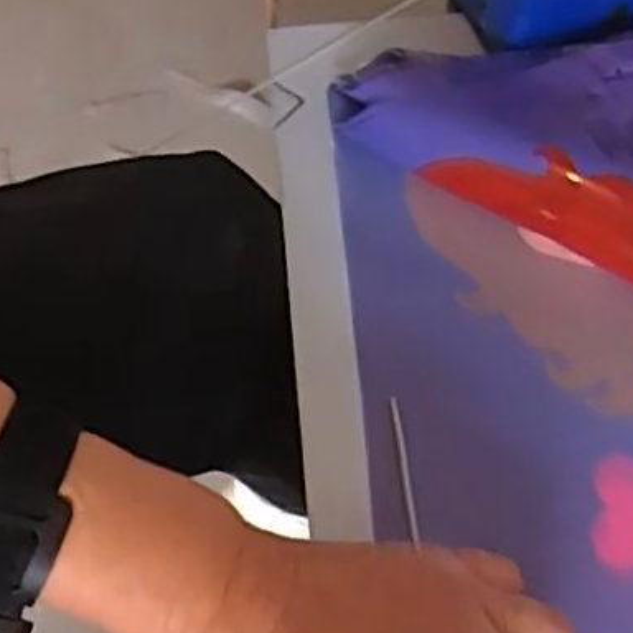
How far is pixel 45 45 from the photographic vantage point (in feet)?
3.591

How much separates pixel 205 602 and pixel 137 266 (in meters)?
0.164

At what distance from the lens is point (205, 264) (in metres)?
0.416

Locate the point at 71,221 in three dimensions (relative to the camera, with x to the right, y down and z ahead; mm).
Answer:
(-99, -39, 402)

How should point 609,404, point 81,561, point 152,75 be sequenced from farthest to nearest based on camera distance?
point 152,75, point 609,404, point 81,561

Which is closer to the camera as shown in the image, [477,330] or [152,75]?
[477,330]

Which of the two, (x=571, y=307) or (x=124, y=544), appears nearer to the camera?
(x=124, y=544)

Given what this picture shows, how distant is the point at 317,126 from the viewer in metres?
0.494

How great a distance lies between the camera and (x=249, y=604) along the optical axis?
0.294 m

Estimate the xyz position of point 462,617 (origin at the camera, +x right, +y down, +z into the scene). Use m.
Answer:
(0.046, 0.094, 0.310)

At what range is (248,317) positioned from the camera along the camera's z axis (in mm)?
424

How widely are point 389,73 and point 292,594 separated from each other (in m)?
0.247

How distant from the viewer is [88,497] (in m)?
0.287

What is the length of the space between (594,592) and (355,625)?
0.372 ft

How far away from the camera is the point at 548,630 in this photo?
0.323 m

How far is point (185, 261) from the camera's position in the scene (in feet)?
1.362

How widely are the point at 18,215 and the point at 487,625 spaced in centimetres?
23.8

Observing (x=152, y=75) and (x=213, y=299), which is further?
(x=152, y=75)

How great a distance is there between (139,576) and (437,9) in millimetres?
338

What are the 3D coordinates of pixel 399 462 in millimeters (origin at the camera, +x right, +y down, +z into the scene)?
(34, 58, 397)

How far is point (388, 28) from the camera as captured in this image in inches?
19.36

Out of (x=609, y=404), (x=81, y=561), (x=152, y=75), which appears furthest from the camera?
(x=152, y=75)

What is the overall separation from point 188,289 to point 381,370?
8.9cm
